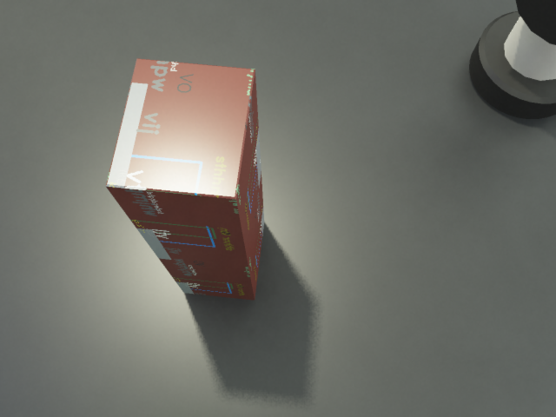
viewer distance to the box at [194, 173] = 0.246 meters
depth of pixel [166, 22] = 0.557 meters
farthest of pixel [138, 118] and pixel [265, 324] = Pixel [265, 324]
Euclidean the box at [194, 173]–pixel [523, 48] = 0.363 meters
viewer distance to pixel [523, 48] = 0.472 meters
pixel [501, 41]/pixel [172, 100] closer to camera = Pixel [172, 100]
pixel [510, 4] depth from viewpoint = 0.567 meters
